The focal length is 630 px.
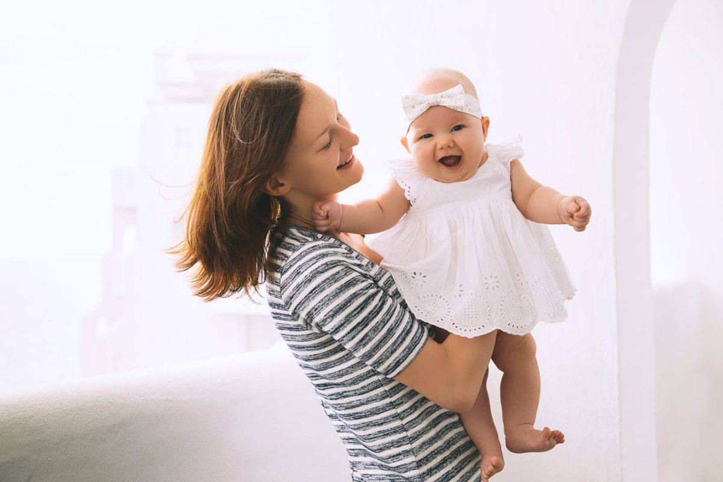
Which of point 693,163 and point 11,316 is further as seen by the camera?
point 11,316

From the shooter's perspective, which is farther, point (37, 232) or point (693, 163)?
point (37, 232)

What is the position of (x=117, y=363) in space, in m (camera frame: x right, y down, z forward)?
(-2.25, 1.13, 5.79)

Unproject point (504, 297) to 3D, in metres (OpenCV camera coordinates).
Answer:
(0.24, 0.09, 1.04)

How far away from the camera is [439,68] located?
1174 mm

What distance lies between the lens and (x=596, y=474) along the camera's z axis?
1.96 meters

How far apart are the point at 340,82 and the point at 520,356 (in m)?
1.73

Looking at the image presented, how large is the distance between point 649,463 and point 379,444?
138 cm

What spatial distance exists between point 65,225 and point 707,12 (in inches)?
201

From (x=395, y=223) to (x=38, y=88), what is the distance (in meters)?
5.58

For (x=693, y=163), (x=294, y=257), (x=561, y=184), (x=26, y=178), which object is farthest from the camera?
(x=26, y=178)

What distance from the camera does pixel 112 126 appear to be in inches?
225

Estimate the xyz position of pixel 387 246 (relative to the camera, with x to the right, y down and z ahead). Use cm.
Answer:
(5, 1, 114)

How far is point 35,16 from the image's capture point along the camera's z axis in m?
5.70

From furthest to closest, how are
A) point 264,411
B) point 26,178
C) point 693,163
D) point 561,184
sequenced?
1. point 26,178
2. point 693,163
3. point 561,184
4. point 264,411

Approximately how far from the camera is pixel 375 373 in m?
1.01

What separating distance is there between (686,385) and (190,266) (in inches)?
103

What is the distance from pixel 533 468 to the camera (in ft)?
6.80

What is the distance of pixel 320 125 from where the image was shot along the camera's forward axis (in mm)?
1056

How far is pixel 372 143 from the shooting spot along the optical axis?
2520 mm

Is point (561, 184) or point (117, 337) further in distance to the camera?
point (117, 337)

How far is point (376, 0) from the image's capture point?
2443mm

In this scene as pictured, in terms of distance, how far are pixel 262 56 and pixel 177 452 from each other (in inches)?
208
